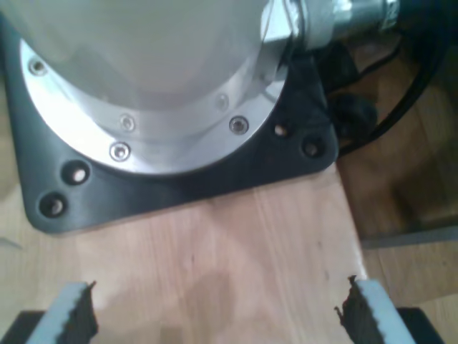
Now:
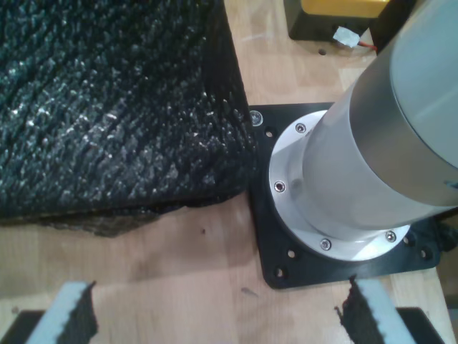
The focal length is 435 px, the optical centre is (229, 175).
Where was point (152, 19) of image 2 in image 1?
out of view
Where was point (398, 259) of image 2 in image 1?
[263, 162]
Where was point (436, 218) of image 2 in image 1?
[337, 87]
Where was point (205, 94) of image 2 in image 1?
out of view
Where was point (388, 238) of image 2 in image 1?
[235, 128]
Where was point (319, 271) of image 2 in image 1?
[123, 196]
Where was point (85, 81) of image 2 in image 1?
out of view
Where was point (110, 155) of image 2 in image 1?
out of view
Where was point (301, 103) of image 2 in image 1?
out of view
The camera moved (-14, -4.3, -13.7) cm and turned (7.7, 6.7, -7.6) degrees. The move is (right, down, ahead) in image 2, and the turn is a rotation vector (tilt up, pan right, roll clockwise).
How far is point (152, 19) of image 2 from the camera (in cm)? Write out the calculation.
Match in image 1: out of view, so can't triangulate
Estimated depth: about 26.4 cm
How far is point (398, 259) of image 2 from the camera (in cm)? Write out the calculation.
Match in image 1: (263, 162)
Lens distortion: small
Without the rotation = (263, 162) rotated by (-7.7, -6.7, 7.6) degrees = (210, 222)
Parallax in x = 210 - 398 = -188 px
Pixels from centre = 210 - 229 = -19 px
Depth = (focal length * move right - pixels from centre * move ahead) / parallax = (435 * (-14) - (-19) * (-13.7)) / (-188) = (-6090 - 260.3) / (-188) = -6350.3 / (-188) = 33.8 cm
